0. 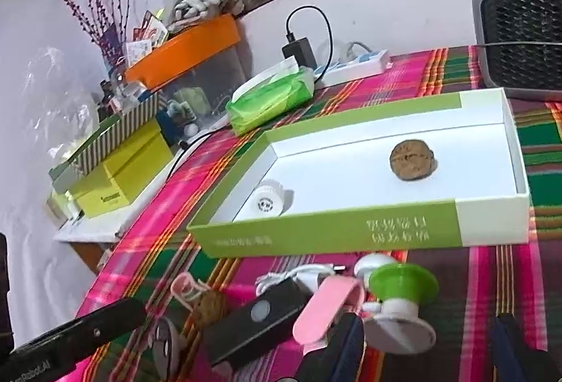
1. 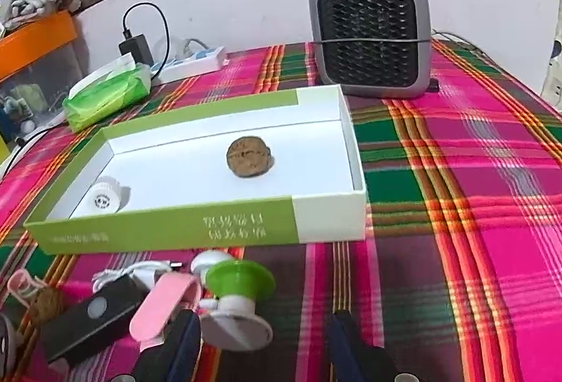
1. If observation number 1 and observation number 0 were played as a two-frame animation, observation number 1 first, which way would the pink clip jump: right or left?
Right.
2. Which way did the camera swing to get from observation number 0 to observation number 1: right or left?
Right.
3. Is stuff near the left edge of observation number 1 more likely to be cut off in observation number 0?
No.
